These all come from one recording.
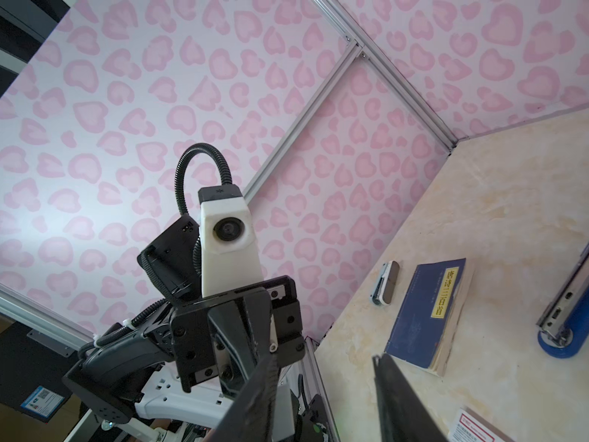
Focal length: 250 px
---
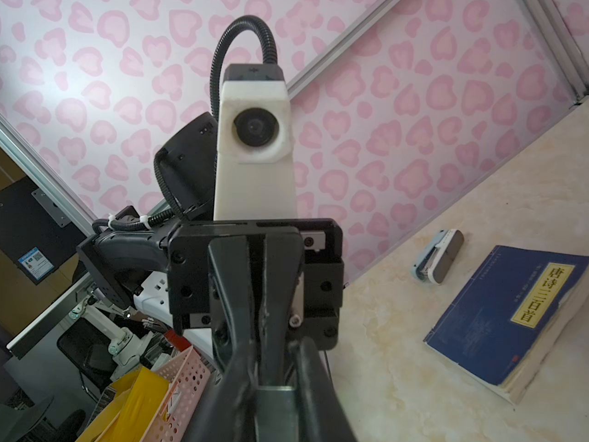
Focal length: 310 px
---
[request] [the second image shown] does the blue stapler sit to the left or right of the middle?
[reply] Right
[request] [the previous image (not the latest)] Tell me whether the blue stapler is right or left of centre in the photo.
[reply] Right
